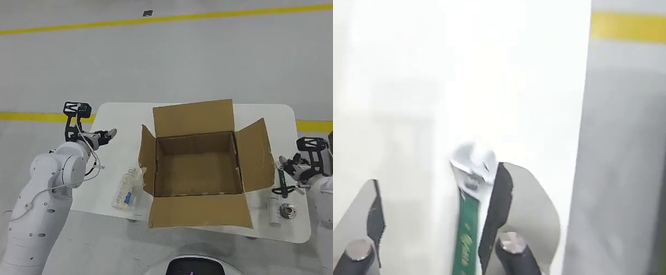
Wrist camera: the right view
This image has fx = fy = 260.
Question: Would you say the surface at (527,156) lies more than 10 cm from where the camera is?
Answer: Yes.

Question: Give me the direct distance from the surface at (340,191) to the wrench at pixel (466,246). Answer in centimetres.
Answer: 13.3

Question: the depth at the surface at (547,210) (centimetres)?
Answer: 10.0

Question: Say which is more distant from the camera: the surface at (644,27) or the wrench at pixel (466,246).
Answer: surface at (644,27)

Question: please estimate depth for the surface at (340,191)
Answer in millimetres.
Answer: 222

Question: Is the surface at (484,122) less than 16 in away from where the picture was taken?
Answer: Yes.

